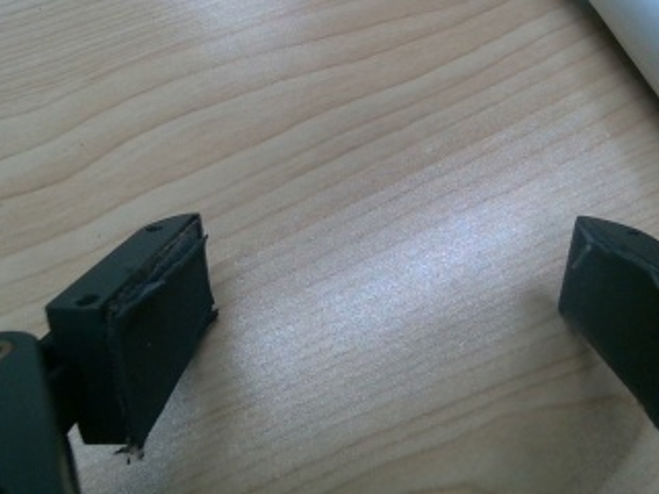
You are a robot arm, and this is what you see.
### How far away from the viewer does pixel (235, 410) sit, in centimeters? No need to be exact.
10 cm

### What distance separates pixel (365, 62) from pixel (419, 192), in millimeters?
48 mm

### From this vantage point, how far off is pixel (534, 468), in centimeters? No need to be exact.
9 cm

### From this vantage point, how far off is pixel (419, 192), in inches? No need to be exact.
5 in

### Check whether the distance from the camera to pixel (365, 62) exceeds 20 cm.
no

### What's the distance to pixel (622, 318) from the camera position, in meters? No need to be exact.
0.07 m

